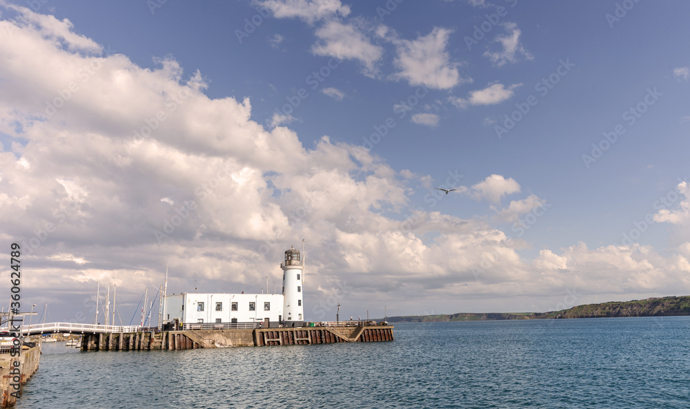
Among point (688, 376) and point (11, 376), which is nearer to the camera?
point (11, 376)

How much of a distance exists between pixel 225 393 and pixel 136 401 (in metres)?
7.03

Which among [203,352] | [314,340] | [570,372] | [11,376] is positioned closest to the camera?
[11,376]

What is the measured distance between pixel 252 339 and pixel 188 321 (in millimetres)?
11612

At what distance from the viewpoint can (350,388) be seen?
127ft

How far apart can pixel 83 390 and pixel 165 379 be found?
287 inches

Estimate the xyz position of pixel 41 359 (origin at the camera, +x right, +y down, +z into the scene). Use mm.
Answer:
(-47943, 24490, 67188)

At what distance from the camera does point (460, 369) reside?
1998 inches

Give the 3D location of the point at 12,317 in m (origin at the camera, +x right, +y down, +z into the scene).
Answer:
(-26.19, 8.89, 33.50)

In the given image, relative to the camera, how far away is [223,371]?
47.8 meters

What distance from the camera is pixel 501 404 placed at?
3244 centimetres

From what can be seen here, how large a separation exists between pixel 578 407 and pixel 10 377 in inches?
1630

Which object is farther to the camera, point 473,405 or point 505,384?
point 505,384

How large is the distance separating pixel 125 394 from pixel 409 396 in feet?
79.8

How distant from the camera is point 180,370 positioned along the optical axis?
4888 centimetres

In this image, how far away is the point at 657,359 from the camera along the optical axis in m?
58.6

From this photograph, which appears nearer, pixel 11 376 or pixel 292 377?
pixel 11 376

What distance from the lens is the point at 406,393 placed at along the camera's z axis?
36844 millimetres

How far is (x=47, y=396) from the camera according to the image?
37.0m

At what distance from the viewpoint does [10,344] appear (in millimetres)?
34156

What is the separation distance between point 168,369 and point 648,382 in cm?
5089

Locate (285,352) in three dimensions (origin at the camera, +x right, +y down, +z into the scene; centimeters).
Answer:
(-927, 2299, 6600)

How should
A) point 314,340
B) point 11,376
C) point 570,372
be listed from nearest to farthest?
point 11,376 < point 570,372 < point 314,340
